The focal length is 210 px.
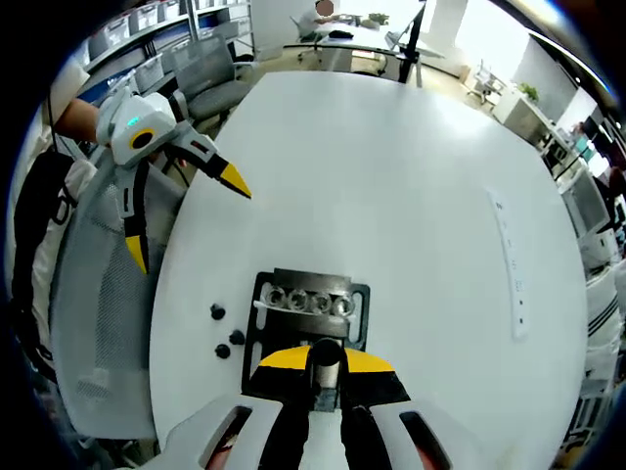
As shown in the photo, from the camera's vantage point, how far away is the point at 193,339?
212 millimetres

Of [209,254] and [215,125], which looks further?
[215,125]

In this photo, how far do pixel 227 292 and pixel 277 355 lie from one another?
0.577ft

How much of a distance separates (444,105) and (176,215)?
777mm

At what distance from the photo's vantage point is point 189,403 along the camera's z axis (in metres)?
0.18

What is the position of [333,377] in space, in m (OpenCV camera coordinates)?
(0.010, 0.131, 0.185)

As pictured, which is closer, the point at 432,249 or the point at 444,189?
the point at 432,249

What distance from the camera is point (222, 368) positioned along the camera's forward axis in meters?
0.20

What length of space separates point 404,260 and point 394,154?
206mm

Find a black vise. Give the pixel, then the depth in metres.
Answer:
(262, 328), 0.222 metres

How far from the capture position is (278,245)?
263mm

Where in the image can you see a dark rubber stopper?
(325, 359)

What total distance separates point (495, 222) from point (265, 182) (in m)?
0.42

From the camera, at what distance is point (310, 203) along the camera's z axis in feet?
0.94

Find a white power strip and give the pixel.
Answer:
(509,265)

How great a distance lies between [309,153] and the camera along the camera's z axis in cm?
32.6

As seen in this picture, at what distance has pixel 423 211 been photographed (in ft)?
0.96

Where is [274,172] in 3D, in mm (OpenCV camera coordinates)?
(-77, -122, 308)

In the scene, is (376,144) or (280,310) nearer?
(280,310)

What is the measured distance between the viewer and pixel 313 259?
25.8 cm
